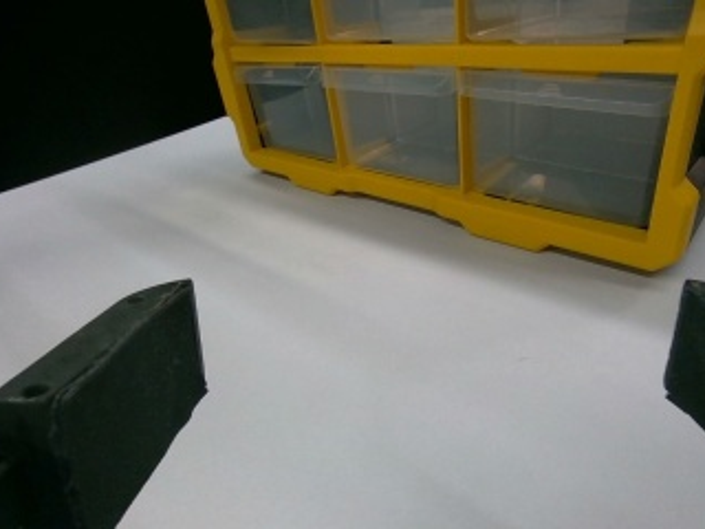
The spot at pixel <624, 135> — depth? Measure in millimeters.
236 mm
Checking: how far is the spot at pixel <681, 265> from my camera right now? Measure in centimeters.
25.6 cm
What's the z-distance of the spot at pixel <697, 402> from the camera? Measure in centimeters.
7.7 cm
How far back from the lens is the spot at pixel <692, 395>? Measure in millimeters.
78 mm
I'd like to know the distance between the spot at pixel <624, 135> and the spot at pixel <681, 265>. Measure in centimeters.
8.4 cm
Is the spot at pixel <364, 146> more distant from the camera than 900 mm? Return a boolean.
False
